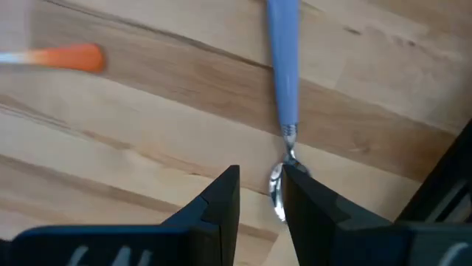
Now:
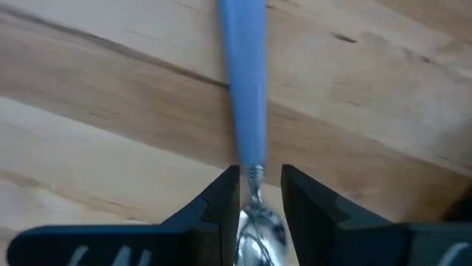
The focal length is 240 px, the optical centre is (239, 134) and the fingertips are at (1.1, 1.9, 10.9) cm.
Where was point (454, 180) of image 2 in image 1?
[443, 136]
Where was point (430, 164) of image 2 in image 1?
[421, 123]
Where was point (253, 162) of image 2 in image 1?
[288, 123]
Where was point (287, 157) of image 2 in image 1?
[313, 120]
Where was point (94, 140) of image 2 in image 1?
[173, 111]
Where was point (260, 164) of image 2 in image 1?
[293, 124]
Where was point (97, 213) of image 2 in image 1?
[169, 170]
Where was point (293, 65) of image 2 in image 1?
[316, 51]
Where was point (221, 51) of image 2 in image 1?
[267, 43]
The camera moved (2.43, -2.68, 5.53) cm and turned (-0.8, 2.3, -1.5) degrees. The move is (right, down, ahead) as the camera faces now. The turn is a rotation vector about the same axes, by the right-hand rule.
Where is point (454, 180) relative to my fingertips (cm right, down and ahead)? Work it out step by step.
Same point in image 1: (443, 136)
Lens distortion: small
Corrected for the turn = (443, 136) rotated by (0.8, -2.3, 1.5) degrees = (427, 138)
Shift in y = 138 - 180 = -42 px
Pixels from centre = 138 - 134 = 4 px
Depth = (focal length · move down - pixels from centre · move ahead) / shift = (240 · (-2.68) - 4 · 5.53) / (-42) = (-643.2 - 22.12) / (-42) = -665.32 / (-42) = 15.8 cm
Right of the camera ≈ 14.3 cm
Down from the camera ≈ 3.1 cm
Offset = (right, down, depth) - fingertips = (14.3, 3.1, 15.8) - (1.1, 1.9, 10.9) = (13.2, 1.2, 4.9) cm
Between the fingers? no
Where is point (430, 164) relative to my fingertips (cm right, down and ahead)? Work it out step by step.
Same point in image 1: (421, 123)
Lens distortion: small
Corrected for the turn = (421, 123) rotated by (0.8, -2.3, 1.5) degrees = (407, 125)
Shift in y = 125 - 164 = -39 px
Pixels from centre = 125 - 134 = -9 px
Depth = (focal length · move down - pixels from centre · move ahead) / shift = (240 · (-2.68) - (-9) · 5.53) / (-39) = (-643.2 - (-49.77)) / (-39) = -593.43 / (-39) = 15.2 cm
Right of the camera = (x - centre x) · depth / focal length = (430 - 239) · 15.2 / 240 = 12.1 cm
Down from the camera = (y - centre y) · depth / focal length = (164 - 134) · 15.2 / 240 = 1.9 cm
Offset = (right, down, depth) - fingertips = (12.1, 1.9, 15.2) - (1.1, 1.9, 10.9) = (11.0, 0.0, 4.3) cm
Between the fingers? no
